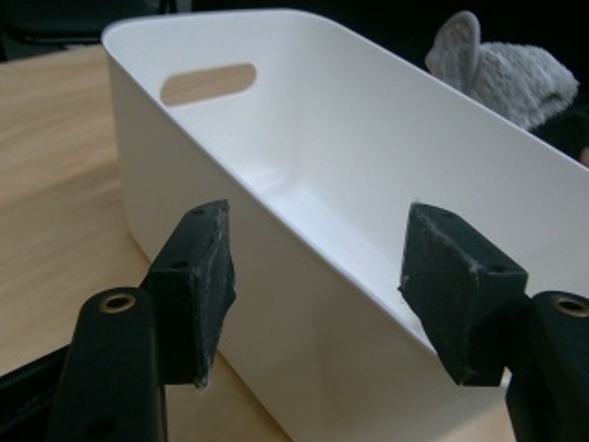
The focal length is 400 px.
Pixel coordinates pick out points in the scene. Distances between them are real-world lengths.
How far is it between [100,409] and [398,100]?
0.954 ft

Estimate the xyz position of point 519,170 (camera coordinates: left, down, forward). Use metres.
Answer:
(-0.140, -0.032, 0.253)

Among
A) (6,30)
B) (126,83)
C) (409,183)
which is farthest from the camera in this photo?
(6,30)

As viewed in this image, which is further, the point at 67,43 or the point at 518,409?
the point at 67,43

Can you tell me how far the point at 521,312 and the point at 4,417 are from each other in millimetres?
88

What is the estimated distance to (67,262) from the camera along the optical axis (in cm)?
27.1

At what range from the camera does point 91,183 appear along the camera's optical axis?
328 mm

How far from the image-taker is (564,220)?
0.240 m

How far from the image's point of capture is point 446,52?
1.040ft

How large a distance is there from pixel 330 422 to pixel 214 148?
0.228 meters

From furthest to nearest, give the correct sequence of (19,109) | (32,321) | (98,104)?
(98,104) > (19,109) > (32,321)

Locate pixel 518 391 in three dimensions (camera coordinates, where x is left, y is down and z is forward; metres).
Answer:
(-0.040, 0.031, 0.073)

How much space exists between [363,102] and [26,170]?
28.2cm

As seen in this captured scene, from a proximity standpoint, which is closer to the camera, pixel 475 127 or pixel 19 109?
pixel 475 127

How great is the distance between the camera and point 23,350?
8.79 inches

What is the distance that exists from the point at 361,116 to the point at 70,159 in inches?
9.97

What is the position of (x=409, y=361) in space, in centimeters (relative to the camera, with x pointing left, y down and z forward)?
(-3.3, 4.1, 11.7)

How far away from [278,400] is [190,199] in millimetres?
115

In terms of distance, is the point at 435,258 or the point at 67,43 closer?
the point at 435,258

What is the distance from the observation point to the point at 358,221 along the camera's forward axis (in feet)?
1.120

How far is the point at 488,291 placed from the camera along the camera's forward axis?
0.244 ft

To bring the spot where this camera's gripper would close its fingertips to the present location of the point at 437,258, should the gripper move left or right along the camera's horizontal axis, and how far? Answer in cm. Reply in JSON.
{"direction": "right", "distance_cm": 2.4}

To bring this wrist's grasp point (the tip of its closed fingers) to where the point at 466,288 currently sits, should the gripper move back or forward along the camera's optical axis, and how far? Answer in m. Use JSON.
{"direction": "back", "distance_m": 0.036}

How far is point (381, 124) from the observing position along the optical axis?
31.1 cm

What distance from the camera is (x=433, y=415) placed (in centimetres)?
13.9

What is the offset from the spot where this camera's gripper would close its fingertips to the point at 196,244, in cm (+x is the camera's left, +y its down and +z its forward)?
(2.7, -0.2, -3.2)

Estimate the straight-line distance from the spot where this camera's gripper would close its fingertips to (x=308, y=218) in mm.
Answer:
234
